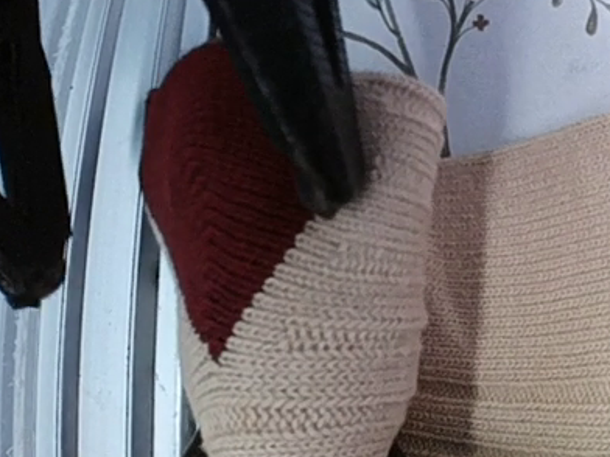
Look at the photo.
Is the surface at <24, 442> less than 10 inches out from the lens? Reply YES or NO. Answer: YES
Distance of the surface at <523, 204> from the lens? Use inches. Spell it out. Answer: Four inches
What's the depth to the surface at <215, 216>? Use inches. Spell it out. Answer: Three inches
